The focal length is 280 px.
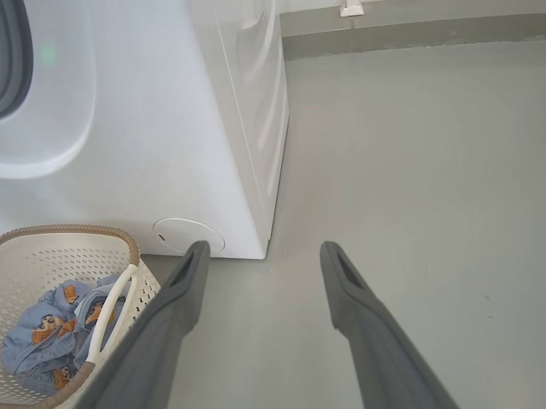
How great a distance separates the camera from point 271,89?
1.443 feet

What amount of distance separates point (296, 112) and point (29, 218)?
0.580 m

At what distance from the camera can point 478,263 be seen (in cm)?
40.4

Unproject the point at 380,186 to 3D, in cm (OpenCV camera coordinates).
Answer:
(19.3, -3.3, 51.3)

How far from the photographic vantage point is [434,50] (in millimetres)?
763

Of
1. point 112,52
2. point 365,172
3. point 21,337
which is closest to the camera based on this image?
point 112,52

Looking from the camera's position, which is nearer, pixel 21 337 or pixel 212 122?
pixel 212 122

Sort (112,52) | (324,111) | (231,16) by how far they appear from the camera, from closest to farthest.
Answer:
(112,52)
(231,16)
(324,111)

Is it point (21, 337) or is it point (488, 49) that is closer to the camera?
point (21, 337)

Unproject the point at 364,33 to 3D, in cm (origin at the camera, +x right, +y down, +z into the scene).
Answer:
(25.7, -48.0, 78.3)

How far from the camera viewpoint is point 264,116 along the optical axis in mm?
402

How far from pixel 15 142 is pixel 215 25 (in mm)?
290

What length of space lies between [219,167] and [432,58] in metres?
0.744

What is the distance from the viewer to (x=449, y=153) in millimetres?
536

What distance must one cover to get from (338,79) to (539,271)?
1.952 ft

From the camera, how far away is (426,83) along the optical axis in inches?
26.76

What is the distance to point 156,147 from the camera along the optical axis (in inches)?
10.70

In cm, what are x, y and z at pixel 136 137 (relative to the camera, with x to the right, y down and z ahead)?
(-13.3, -6.6, 26.3)

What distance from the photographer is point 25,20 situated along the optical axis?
20.1cm

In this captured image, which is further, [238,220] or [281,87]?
[281,87]

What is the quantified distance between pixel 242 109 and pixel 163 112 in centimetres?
8.2

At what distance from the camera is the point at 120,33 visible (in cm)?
18.6

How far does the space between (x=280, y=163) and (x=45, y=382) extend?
0.490m
